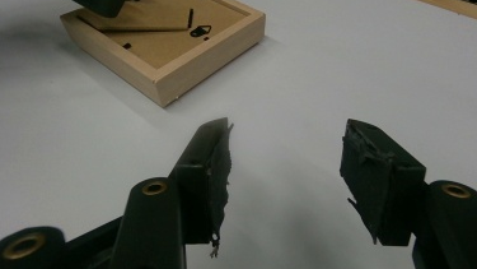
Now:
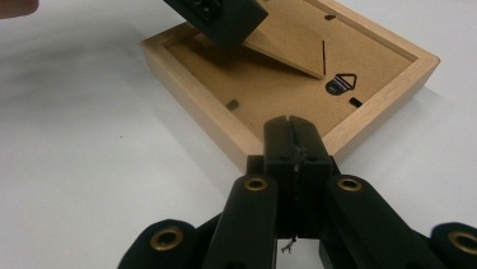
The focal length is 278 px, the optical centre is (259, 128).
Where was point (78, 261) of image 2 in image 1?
[23, 148]
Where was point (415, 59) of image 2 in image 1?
[248, 14]
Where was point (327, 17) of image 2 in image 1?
out of view
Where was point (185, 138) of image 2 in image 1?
[100, 78]
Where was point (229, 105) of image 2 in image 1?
[125, 46]
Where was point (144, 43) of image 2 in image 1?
[62, 17]
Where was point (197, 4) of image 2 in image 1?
moved
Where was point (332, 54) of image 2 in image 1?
[197, 16]
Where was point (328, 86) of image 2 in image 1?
[192, 32]
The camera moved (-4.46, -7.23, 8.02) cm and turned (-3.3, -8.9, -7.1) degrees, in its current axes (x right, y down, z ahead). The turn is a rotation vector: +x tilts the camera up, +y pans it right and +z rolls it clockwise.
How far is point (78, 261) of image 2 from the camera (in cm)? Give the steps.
Match in image 1: (23, 148)
Lens distortion: small
Without the rotation = (23, 148) rotated by (3.3, 8.9, 7.1) degrees = (89, 107)
Shift in y = 107 − 261 = -154 px
Pixels from centre = 107 − 128 = -21 px
Depth = (focal length × move down − pixels from centre × move ahead) / shift = (278 × (-7.23) − (-21) × 8.02) / (-154) = (-2009.94 − (-168.42)) / (-154) = -1841.52 / (-154) = 12.0 cm
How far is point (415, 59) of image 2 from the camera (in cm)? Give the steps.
Match in image 1: (248, 14)
Lens distortion: small
Without the rotation = (248, 14) rotated by (3.3, 8.9, 7.1) degrees = (307, -4)
Shift in x = 307 − 415 = -108 px
Pixels from centre = 307 − 259 = 48 px
Depth = (focal length × move right − pixels from centre × move ahead) / shift = (278 × (-4.46) − 48 × 8.02) / (-108) = (-1239.88 − 384.96) / (-108) = -1624.84 / (-108) = 15.0 cm
